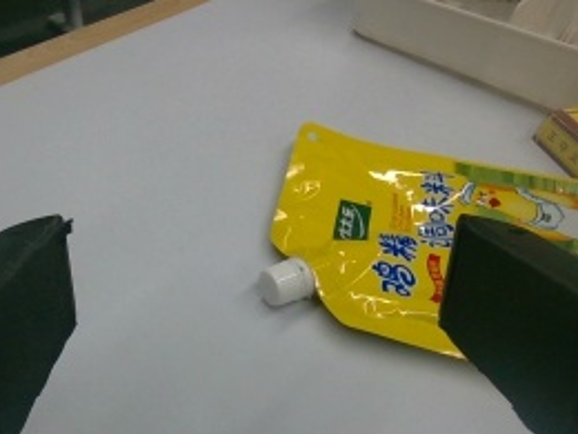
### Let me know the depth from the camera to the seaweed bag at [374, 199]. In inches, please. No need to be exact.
11

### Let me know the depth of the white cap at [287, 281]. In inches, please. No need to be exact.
9

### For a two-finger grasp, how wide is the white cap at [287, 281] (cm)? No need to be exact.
3

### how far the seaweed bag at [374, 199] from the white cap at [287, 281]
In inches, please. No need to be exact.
4

